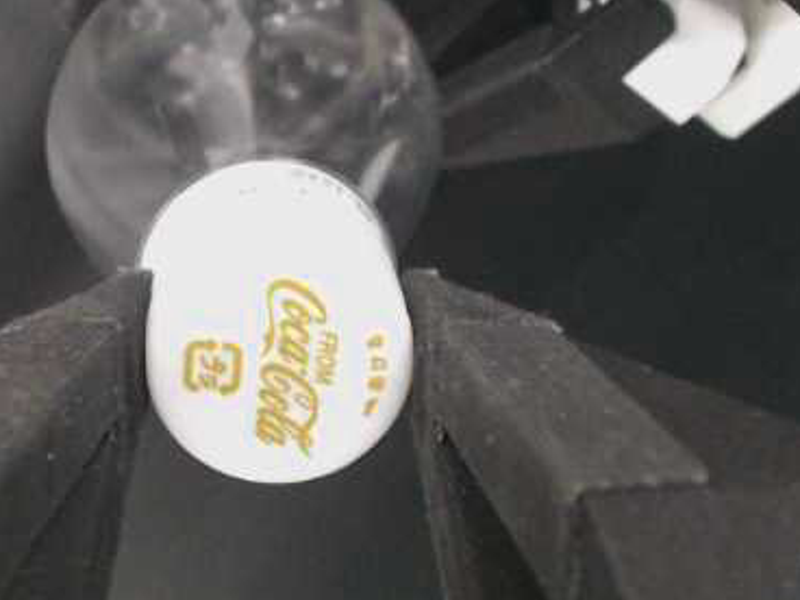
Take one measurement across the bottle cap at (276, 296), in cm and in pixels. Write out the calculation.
Actual size ~ 3.8 cm
Edges: (271, 159), (284, 482)
Size in the image = sqrt((284 - 271)**2 + (482 - 159)**2) = 323 px
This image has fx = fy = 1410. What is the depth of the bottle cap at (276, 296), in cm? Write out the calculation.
Depth = focal length * actual size / size in the image = 1410 * 3.8 / 323 = 16.6 cm
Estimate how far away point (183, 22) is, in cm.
21.5
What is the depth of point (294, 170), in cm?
16.8
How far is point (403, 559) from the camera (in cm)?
40.4
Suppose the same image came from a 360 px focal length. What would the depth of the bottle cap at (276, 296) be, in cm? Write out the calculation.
Depth = focal length * actual size / size in the image = 360 * 3.8 / 323 = 4.2 cm
